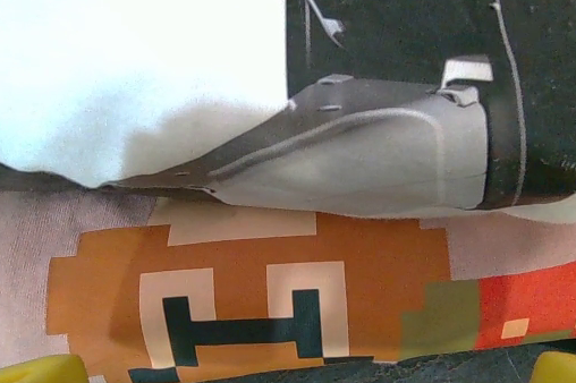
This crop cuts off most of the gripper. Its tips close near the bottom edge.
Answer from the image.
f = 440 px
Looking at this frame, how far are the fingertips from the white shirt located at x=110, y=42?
3 inches in a straight line.
